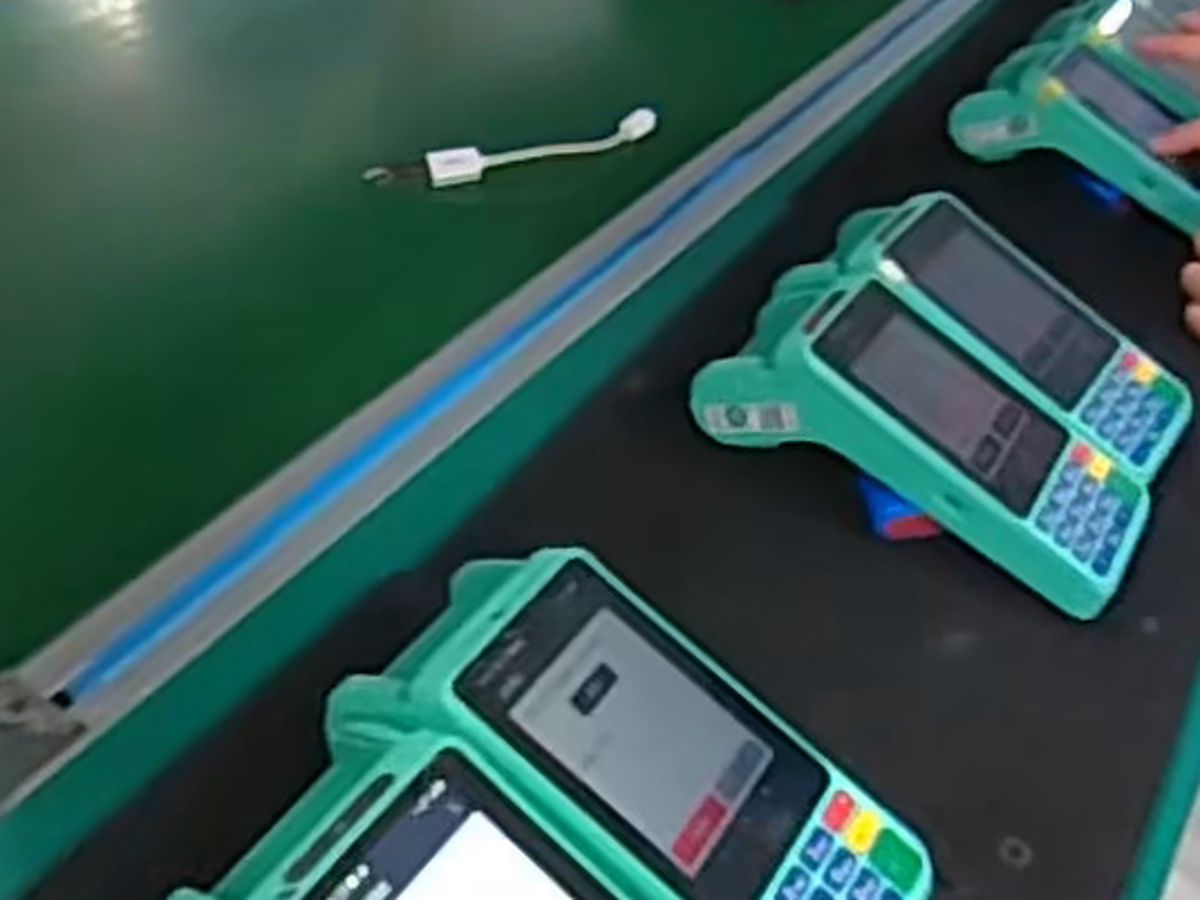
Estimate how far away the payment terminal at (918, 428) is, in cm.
56.6
